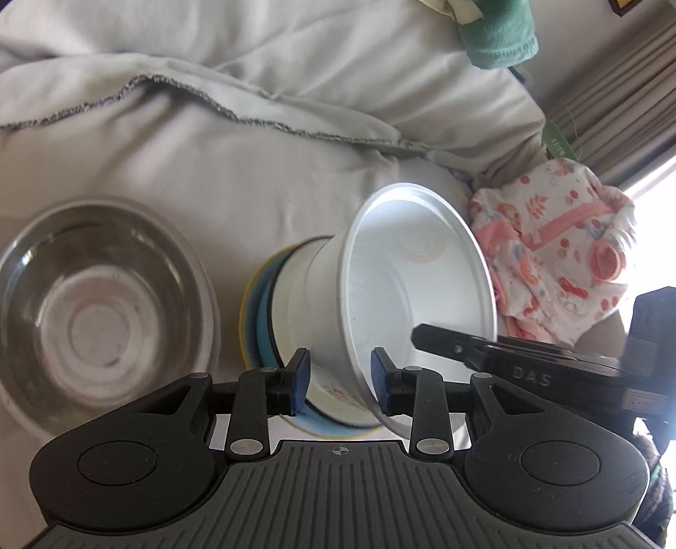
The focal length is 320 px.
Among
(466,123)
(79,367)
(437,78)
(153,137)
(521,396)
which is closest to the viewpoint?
(521,396)

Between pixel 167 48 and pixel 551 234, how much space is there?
2.434ft

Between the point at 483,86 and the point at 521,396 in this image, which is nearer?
the point at 521,396

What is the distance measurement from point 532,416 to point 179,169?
1.105 ft

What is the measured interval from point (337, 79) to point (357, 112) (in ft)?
0.23

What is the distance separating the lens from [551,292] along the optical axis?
491 mm

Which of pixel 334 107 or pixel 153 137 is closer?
pixel 153 137

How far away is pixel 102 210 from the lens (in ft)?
0.57

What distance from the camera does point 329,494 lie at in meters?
0.05

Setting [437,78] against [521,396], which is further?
[437,78]

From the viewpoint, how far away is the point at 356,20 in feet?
1.11

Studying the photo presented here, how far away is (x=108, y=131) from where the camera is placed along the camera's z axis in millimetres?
246

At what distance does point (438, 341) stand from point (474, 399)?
0.09 m

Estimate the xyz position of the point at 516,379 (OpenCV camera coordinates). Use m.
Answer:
(0.089, 0.050, 0.134)

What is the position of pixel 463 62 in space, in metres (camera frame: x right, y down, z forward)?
(0.220, -0.382, 0.430)

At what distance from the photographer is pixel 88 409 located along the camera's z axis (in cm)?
15.3

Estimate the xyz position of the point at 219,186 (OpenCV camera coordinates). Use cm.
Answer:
(-12.3, -9.6, 29.9)

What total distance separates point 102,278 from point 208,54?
1.101 ft

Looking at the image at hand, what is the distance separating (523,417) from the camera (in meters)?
0.07

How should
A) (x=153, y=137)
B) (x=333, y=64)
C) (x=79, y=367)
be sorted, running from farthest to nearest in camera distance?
(x=333, y=64)
(x=153, y=137)
(x=79, y=367)

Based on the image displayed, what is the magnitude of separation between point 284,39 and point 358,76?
140mm

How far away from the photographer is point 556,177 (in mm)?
536

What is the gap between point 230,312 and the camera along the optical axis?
0.25 m
